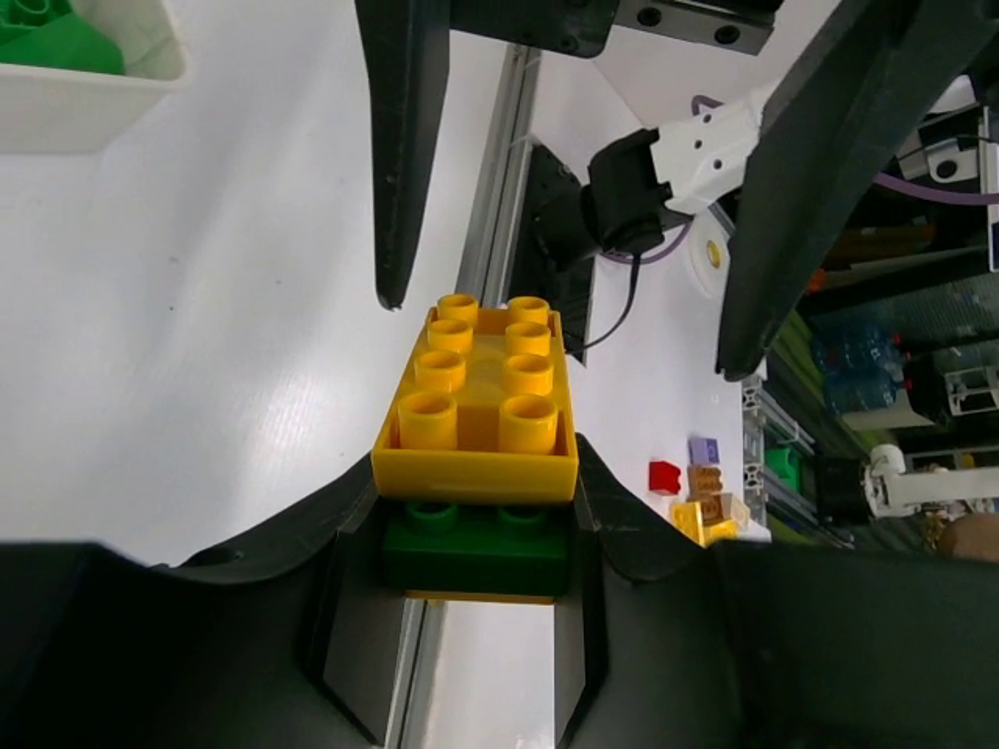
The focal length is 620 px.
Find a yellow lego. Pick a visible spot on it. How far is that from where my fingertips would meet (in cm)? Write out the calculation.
Where the fingertips would meet: pixel (474, 448), depth ≈ 14.9 cm
Yellow lego: pixel (476, 429), depth ≈ 10.2 cm
Ahead = object depth − fingertip depth = 10.2 − 14.9 = -4.7 cm
Right of the fingertips ≈ 0.2 cm
Down from the fingertips ≈ -0.8 cm
Straight-line distance = √(ahead² + right² + down²) = √((-4.7)² + 0.2² + (-0.8)²) = 4.8 cm
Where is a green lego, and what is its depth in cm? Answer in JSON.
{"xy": [442, 546], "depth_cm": 10.4}
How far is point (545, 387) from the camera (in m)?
0.109
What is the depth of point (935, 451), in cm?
464.7
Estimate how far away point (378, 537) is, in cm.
10.4
